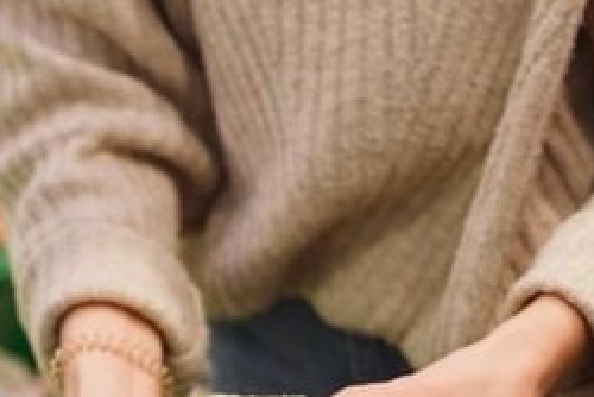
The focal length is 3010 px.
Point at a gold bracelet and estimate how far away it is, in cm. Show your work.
Position in the image: (117, 353)
Opposite edges: (53, 355), (169, 367)
Apparent span = sqrt((169 - 53)**2 + (367 - 355)**2) = 117 px
Physical span ~ 7.1 cm
Depth = focal length * physical span / apparent span = 3010 * 7.1 / 117 = 182.7 cm
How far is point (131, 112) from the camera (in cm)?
193.4
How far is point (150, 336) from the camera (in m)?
1.851
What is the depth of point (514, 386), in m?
1.673
